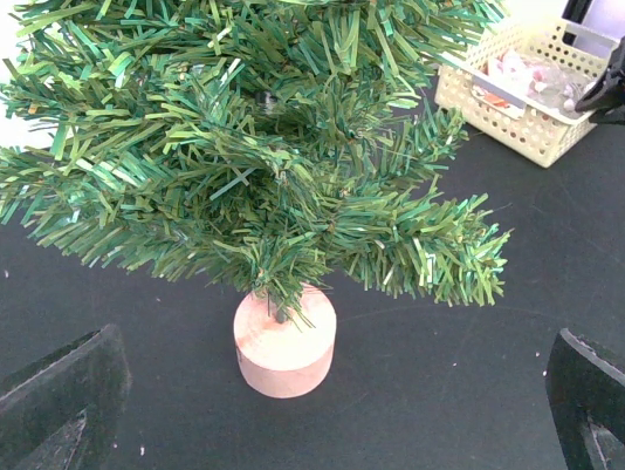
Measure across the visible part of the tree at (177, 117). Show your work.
Real size ≈ 20.6 cm
Edges: (23, 117), (460, 117)
Size in the image = 460 − 23 = 437 px
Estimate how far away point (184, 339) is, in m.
0.398
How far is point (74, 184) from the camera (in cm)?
18.0
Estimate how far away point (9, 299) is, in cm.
41.4
